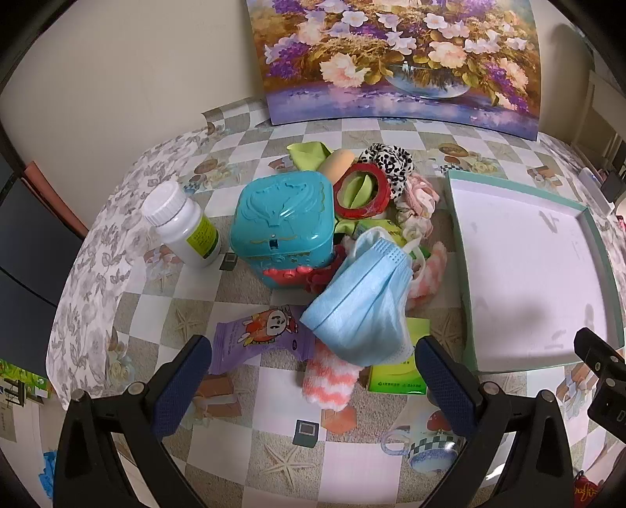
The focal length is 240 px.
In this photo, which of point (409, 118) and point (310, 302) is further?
point (409, 118)

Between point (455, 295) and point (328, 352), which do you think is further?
point (455, 295)

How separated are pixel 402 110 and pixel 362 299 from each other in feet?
1.323

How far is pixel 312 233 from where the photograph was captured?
0.164 meters

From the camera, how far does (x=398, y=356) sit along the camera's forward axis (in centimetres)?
14.7

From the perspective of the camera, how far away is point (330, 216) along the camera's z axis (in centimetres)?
17.1

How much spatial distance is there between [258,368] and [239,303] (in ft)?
0.236

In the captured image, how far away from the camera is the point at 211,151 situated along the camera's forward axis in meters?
0.423

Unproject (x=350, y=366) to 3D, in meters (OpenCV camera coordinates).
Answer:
(0.027, 0.069, 0.159)

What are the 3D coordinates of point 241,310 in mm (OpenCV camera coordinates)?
(-73, 43, 239)

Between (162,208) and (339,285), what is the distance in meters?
0.179

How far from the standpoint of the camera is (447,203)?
24.9cm

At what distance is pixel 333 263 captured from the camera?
19.5 centimetres

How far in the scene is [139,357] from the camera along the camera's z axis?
0.752 feet

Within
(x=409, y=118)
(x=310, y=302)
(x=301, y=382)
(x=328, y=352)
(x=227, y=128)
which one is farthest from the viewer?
(x=227, y=128)

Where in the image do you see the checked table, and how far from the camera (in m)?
[274,453], 0.165 m

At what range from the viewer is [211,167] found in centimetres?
38.6

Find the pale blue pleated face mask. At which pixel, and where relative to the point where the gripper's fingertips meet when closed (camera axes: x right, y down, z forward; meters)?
[359, 301], offset (0.029, -0.015, 0.012)

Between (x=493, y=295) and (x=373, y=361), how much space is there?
0.155 metres
